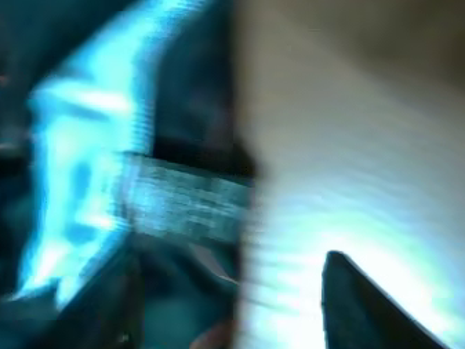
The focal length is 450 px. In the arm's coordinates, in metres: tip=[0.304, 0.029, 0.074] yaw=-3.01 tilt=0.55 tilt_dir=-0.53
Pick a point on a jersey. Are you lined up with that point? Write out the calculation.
Jersey: at (97, 155)
Where the gripper would land: (327, 195)
Gap right in the picture: about -0.101 m
Gap up in the picture: about 0.010 m
Picture right, in the arm's axes = (cos(yaw), sin(yaw)) = (cos(-3.01), sin(-3.01)) = (-0.991, -0.131)
Picture up, in the arm's axes = (-sin(yaw), cos(yaw)) = (0.131, -0.991)
Move = gap right * picture right + gap up * picture up = -0.101 * (-0.991, -0.131) + 0.010 * (0.131, -0.991) = (0.101, 0.003) m
Target = tip + move = (0.304, 0.029) + (0.101, 0.003) = (0.405, 0.032) m
Distance to move = sqrt(0.101^2 + 0.003^2) = 0.101 m
Lined up (within 0.02 m)? 0.101 >= 0.02, so no
